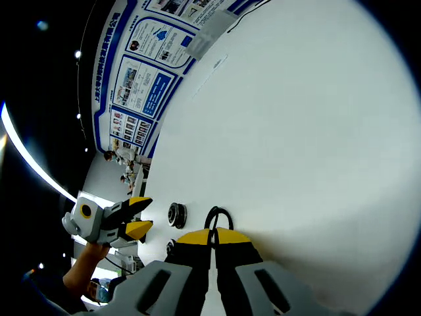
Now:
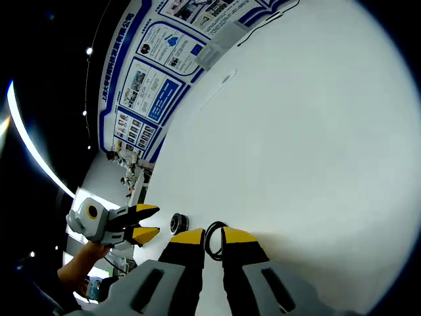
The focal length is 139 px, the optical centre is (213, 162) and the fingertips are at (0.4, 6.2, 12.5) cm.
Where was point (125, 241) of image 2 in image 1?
[119, 238]
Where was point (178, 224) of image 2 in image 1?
[175, 214]
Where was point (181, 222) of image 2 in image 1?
[178, 212]
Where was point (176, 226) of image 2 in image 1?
[174, 217]
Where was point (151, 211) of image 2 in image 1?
[144, 204]
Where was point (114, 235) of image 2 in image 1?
[109, 233]
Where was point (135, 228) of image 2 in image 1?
[128, 223]
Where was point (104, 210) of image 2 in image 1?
[99, 209]
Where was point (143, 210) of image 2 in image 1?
[136, 203]
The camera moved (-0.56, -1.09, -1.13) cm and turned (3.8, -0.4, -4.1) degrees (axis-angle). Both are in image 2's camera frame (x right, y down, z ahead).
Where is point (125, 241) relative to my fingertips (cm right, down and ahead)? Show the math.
Same point in image 1: (119, 238)
Lens distortion: too large to triangulate
Depth ≈ 17.0 cm
Right of the camera ≈ -14.7 cm
Down from the camera ≈ 13.2 cm
From the fingertips = (right, down, depth) - fingertips = (-14.7, 13.2, 17.0) - (0.4, 6.2, 12.5) = (-15.1, 7.0, 4.5) cm
Between the fingers? no
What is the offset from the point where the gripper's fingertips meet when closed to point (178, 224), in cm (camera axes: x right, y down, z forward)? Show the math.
Same point in image 1: (175, 214)
Lens distortion: small
Corrected for the turn = (175, 214) rotated by (-3.8, 0.4, 4.1) degrees = (171, 222)
Disparity in x = 171 - 178 = -7 px, too small to triangulate
Depth ≈ 20.9 cm
Right of the camera ≈ -5.7 cm
Down from the camera ≈ 10.1 cm
From the fingertips = (right, down, depth) - fingertips = (-5.7, 10.1, 20.9) - (0.4, 6.2, 12.5) = (-6.1, 3.9, 8.4) cm
Between the fingers? no
